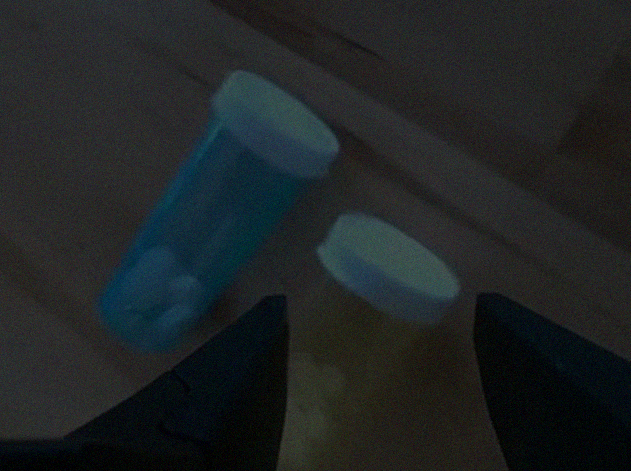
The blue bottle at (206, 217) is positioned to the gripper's left.
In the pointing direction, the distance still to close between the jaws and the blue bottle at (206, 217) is 19 mm.
